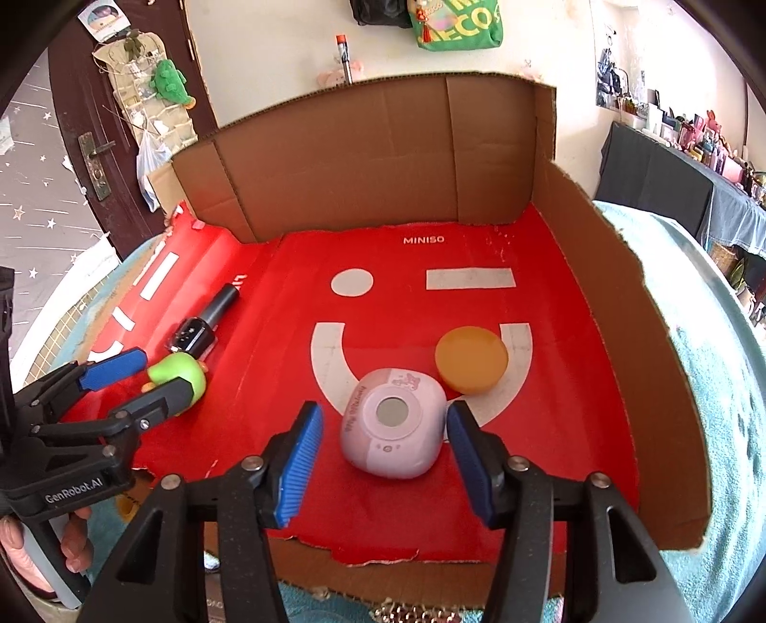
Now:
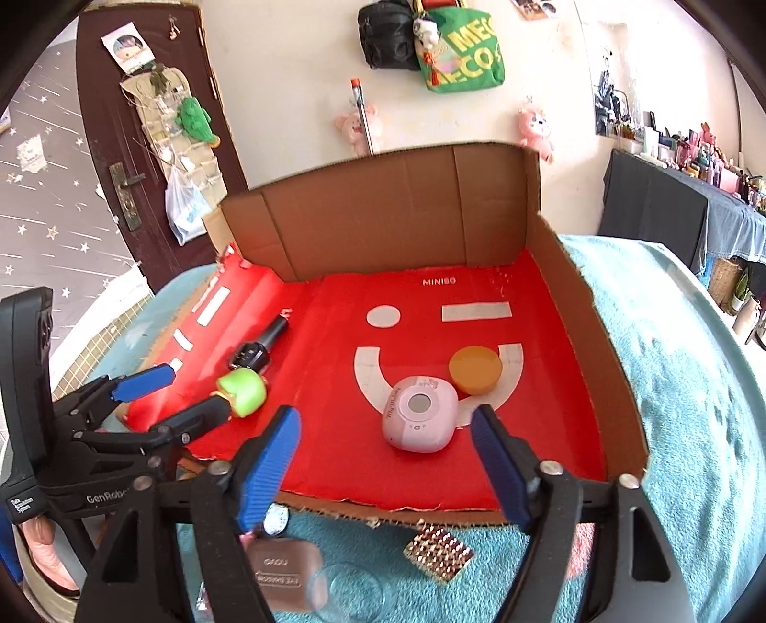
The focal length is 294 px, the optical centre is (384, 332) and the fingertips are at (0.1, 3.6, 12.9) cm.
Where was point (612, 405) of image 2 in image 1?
[660, 417]
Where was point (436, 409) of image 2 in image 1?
[415, 420]
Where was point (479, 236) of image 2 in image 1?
[475, 185]
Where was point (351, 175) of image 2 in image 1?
[318, 111]
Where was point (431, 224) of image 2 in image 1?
[415, 169]
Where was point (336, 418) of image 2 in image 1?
[284, 418]
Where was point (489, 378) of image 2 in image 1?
[491, 375]
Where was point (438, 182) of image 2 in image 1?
[425, 119]
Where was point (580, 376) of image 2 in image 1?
[611, 374]
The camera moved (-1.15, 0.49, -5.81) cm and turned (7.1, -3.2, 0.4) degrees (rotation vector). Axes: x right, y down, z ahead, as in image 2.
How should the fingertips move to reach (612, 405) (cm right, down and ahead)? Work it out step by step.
Same point in image 1: (660, 417)
Lens distortion: too large to triangulate
Estimated depth ≈ 11.1 cm
Right of the camera ≈ 11.4 cm
Down from the camera ≈ 3.6 cm
From the fingertips = (right, down, depth) − fingertips = (11.4, 3.6, 11.1) − (0.1, 3.6, 12.9) = (11.3, 0.0, -1.8) cm
Is that point where the fingertips would close? no
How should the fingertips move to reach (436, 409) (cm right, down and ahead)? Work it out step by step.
Same point in image 1: (415, 420)
Lens distortion: small
Corrected for the turn = (415, 420) rotated by (-7.1, 3.2, -0.4) degrees = (434, 462)
Disparity in y = 462 − 409 = 53 px
Pixels from centre = 462 − 332 = 130 px
Depth = (focal length × move down − pixels from centre × move ahead) ÷ disparity = (294 × 0.49 − 130 × (-5.81)) ÷ 53 = (144.06 − (-755.3)) ÷ 53 = 899.36 ÷ 53 = 17.0 cm
Right of the camera = (x − centre x) × depth ÷ focal length = (436 − 384) × 17.0 ÷ 294 = 3.0 cm
Down from the camera = (y − centre y) × depth ÷ focal length = (409 − 332) × 17.0 ÷ 294 = 4.5 cm
From the fingertips = (right, down, depth) − fingertips = (3.0, 4.5, 17.0) − (0.1, 3.6, 12.9) = (2.9, 0.9, 4.1) cm
Is that point where the fingertips would close? no
